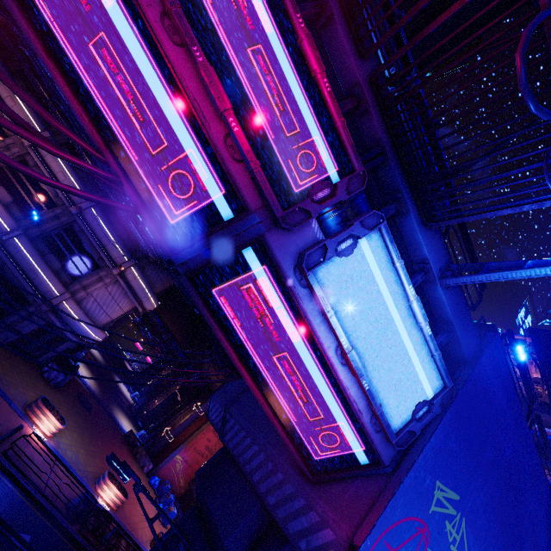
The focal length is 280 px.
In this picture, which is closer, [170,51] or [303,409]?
[170,51]

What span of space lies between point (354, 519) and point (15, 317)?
22573 millimetres

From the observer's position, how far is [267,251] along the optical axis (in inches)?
158

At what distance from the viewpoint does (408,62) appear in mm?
5562

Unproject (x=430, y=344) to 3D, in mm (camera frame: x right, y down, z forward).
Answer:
(2682, 1196, 4754)

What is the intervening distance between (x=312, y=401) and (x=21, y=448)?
1665 cm

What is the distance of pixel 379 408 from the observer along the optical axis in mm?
4395

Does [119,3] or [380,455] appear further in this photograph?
[380,455]

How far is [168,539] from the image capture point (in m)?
7.36

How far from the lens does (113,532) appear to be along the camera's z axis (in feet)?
45.5

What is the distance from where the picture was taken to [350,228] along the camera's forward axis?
4008 millimetres

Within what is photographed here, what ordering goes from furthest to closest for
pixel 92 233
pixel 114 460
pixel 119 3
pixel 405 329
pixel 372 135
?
1. pixel 92 233
2. pixel 114 460
3. pixel 372 135
4. pixel 405 329
5. pixel 119 3

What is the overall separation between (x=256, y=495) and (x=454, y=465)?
4.55m

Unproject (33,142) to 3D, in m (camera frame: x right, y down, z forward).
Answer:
(-3.14, -1.73, 3.57)

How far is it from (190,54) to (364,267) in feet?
11.7

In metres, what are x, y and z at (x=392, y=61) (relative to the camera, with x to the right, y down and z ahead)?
(1.84, -3.37, 4.34)

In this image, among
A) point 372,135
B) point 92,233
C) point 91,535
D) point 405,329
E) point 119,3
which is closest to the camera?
point 119,3

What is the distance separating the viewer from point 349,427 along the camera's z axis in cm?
486

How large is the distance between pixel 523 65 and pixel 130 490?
29639mm

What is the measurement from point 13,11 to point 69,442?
2225 cm

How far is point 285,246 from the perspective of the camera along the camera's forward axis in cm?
402

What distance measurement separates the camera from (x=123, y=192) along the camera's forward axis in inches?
169

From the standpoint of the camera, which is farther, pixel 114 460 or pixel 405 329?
pixel 114 460
